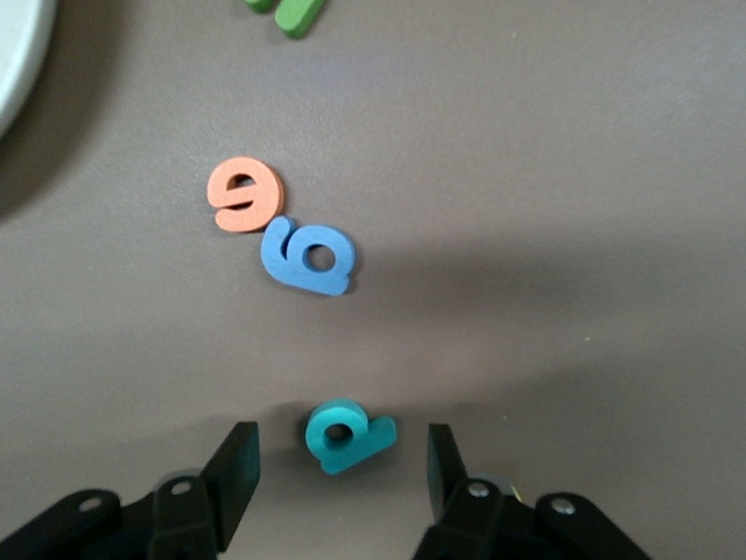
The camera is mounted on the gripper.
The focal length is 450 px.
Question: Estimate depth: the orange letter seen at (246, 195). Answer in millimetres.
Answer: I'd estimate 159 millimetres.

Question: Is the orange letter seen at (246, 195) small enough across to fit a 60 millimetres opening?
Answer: Yes

